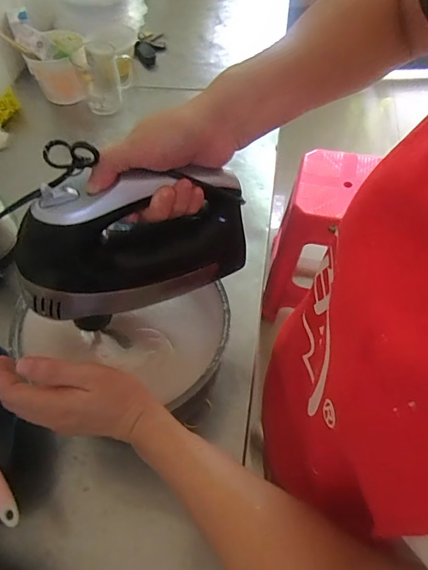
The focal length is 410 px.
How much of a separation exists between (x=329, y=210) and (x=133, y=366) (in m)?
0.867

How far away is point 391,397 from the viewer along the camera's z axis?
180 mm

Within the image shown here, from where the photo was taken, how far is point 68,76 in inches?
33.04

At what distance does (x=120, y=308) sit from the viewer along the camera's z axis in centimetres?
37.9

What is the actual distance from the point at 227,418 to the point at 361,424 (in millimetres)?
336

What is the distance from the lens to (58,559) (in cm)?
43.3

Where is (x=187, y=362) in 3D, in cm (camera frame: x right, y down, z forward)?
(-2.9, 8.5, 43.7)

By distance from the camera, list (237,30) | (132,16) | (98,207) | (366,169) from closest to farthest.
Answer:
(98,207) → (132,16) → (366,169) → (237,30)

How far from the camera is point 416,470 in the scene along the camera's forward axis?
163 mm

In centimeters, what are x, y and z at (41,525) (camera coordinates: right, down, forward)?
(-19.8, 27.9, 45.4)

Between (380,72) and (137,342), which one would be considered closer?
(380,72)

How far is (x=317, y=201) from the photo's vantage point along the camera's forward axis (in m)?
1.144

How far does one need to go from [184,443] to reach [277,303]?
46.62 inches

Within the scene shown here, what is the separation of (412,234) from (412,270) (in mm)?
19

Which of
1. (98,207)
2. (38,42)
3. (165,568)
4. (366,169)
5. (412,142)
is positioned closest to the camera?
(412,142)

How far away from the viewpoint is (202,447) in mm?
317

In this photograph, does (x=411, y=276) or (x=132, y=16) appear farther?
(x=132, y=16)

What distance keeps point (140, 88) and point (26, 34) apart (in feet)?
0.757

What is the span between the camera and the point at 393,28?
0.348m

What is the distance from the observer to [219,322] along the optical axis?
0.444 metres

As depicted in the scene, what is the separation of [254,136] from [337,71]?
0.093 m

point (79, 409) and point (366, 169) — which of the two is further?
point (366, 169)

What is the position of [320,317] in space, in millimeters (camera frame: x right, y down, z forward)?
(79, 26, 305)
